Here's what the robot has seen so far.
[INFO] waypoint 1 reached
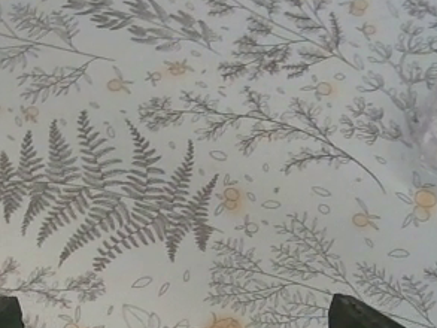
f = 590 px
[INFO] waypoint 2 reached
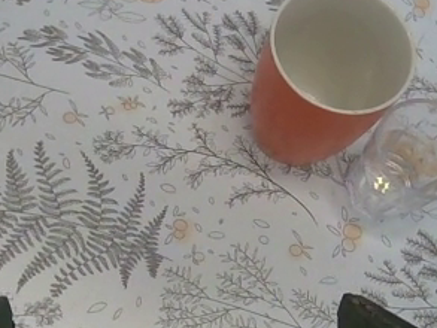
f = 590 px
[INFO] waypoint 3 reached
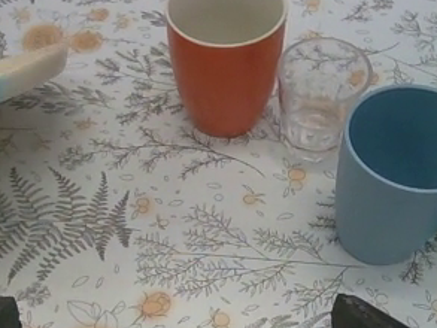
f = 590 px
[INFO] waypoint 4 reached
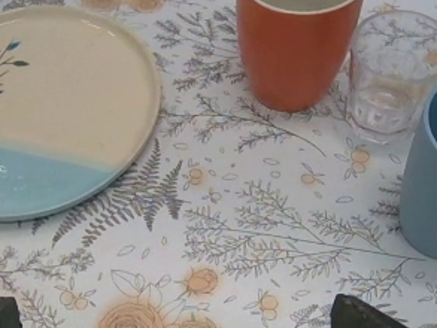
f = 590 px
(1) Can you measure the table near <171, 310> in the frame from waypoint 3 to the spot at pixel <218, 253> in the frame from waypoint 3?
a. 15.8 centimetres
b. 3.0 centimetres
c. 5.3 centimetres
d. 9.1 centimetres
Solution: c
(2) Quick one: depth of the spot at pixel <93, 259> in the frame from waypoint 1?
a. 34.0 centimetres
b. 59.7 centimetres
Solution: a
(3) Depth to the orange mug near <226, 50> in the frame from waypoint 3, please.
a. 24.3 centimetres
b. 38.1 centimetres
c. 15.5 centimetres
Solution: b
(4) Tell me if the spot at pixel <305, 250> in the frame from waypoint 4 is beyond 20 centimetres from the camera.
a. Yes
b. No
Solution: a
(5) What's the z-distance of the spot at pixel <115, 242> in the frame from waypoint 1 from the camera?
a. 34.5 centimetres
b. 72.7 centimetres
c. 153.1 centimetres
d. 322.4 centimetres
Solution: a
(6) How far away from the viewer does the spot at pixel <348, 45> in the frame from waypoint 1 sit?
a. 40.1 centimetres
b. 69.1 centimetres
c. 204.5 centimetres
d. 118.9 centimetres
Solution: a
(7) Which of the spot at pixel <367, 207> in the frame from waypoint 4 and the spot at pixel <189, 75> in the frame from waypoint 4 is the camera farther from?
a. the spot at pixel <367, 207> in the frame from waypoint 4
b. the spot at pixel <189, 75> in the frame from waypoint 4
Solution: b
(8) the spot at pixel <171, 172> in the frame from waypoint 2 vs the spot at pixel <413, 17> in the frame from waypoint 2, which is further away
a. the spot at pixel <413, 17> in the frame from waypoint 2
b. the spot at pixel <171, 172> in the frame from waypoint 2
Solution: a
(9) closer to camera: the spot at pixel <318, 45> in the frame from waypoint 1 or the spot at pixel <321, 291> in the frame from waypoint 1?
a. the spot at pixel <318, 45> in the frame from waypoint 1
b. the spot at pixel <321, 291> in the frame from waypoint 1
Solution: b
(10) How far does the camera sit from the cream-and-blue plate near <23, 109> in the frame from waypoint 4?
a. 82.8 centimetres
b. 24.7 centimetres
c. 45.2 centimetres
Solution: c
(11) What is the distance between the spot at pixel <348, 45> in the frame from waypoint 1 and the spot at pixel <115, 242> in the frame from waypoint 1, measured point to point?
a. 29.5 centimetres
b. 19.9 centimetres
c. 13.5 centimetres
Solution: b
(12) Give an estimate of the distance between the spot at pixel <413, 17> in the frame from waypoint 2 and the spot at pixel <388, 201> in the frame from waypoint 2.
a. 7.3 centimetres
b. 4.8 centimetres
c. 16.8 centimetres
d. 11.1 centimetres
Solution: c
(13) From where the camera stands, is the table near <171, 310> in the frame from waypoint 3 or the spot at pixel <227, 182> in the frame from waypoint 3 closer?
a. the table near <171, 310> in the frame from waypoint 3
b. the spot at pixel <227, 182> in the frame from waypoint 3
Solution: a
